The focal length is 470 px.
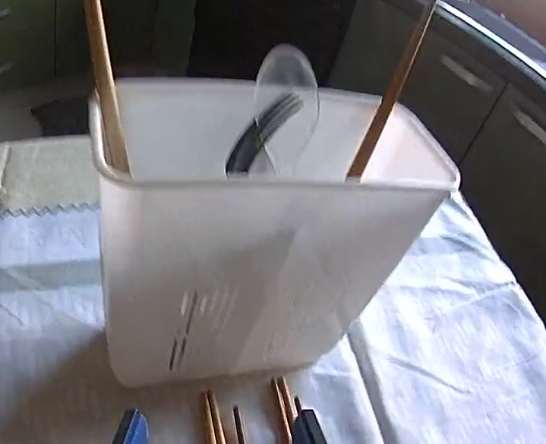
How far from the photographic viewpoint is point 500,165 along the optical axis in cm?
85.9

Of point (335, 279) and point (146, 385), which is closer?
point (335, 279)

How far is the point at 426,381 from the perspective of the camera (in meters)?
0.305

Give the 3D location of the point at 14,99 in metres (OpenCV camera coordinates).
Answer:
(-0.948, -0.504, 1.536)

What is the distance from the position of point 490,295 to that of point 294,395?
0.228 metres

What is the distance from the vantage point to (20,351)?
23.9 cm

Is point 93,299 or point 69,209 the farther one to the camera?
point 69,209

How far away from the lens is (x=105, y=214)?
150mm

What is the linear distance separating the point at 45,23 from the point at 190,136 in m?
1.589

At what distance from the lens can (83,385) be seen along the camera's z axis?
0.778 ft

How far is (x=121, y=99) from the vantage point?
0.571 feet

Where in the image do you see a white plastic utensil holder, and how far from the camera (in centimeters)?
[260,261], 18.3 centimeters

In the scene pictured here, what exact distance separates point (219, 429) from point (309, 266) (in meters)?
0.114

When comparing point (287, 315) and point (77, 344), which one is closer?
point (287, 315)

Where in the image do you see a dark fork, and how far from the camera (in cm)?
(276,117), 19.7 cm

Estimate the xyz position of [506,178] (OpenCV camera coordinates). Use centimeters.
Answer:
(46.8, -10.4, 85.5)

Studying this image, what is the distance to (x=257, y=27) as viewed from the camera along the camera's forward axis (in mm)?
1285

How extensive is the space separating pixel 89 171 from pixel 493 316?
0.364 meters

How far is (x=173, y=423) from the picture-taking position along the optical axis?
0.237 metres
